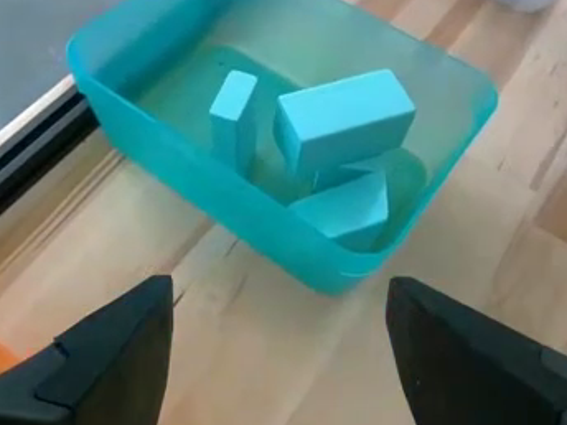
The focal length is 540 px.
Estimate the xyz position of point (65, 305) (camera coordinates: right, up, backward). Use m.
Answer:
(-0.107, -0.046, -0.255)

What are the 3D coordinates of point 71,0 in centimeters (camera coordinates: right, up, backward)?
(-63.6, 63.6, -155.0)

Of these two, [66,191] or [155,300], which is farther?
[66,191]

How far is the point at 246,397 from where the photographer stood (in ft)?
0.794

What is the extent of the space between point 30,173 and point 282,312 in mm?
156

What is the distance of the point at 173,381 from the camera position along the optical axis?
0.794ft

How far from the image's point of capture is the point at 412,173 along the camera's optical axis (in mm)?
309

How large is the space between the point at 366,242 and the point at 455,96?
9.1 centimetres

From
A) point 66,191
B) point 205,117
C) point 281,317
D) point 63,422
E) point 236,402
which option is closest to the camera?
point 63,422

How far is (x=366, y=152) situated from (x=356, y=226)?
0.128ft

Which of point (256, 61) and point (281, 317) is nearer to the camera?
point (281, 317)

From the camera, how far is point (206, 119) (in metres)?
0.314

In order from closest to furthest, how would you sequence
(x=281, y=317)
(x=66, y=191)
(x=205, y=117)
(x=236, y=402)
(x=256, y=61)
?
(x=236, y=402) < (x=281, y=317) < (x=66, y=191) < (x=205, y=117) < (x=256, y=61)

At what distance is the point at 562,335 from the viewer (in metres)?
0.272

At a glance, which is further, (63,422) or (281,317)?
(281,317)

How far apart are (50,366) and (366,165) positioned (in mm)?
224

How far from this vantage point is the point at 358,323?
0.265m

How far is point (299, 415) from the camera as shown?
24.0 centimetres

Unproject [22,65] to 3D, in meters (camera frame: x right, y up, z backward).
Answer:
(-0.716, 0.404, -1.405)

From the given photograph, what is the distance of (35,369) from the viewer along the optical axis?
0.213ft

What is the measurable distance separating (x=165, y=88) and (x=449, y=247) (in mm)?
189

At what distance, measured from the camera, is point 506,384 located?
6.9 cm

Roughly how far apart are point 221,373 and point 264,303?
40 mm
